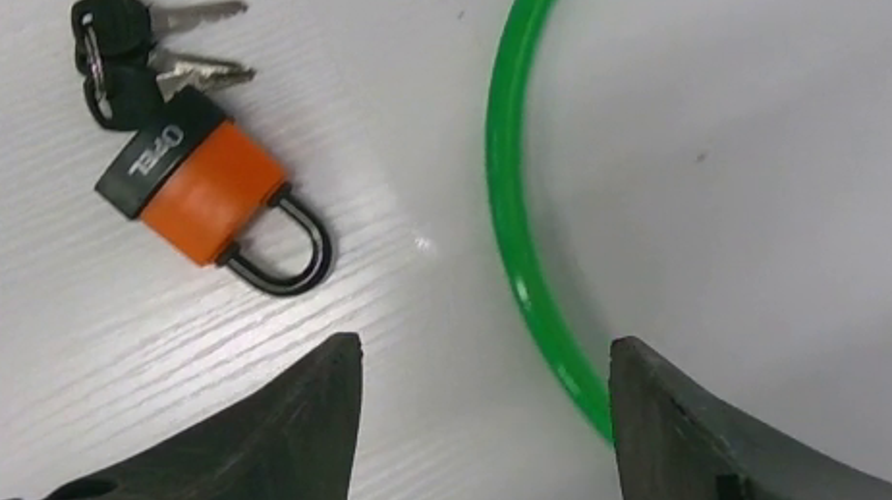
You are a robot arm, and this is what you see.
The gap between the jaw tips and the key at (126,26) is about 176 millimetres.
For alignment with the padlock, the direction of travel is left.
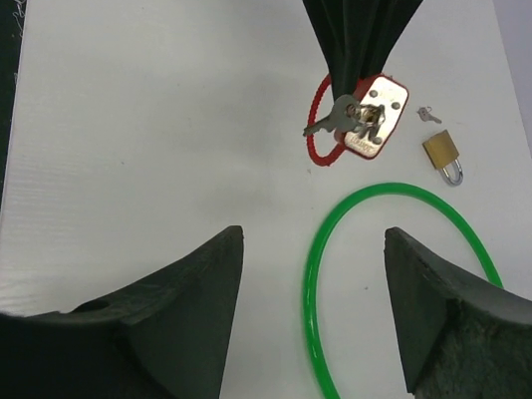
The gap between the jaw tips and the lock at (440,147) is about 388 millimetres.
For alignment with the small key at (424,112), the direction of travel is right.
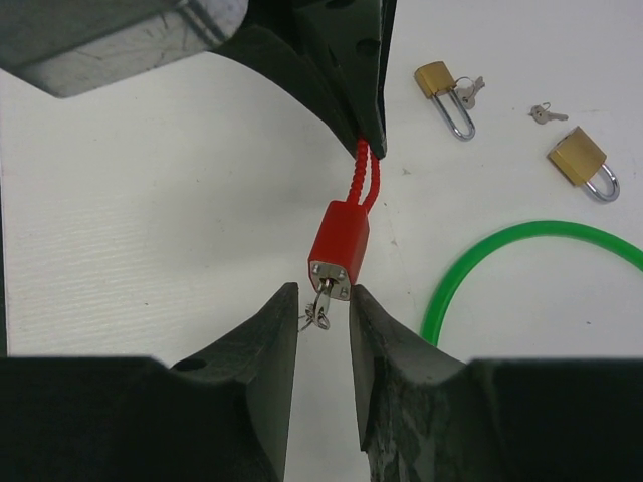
The gap between the jaw tips and the small key at (467,94) is about 281 millimetres.
For alignment with the lock at (577,155), the direction of travel is right.
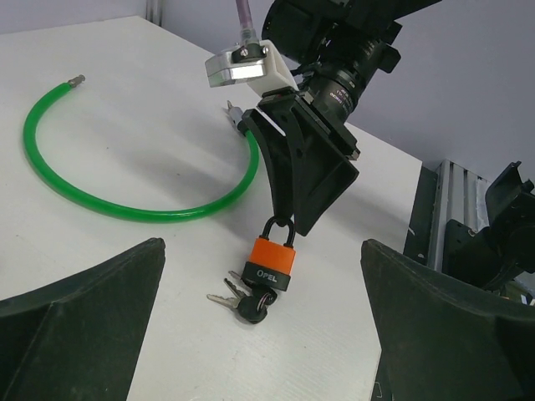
The gap between the jaw tips and the padlock is about 169 millimetres.
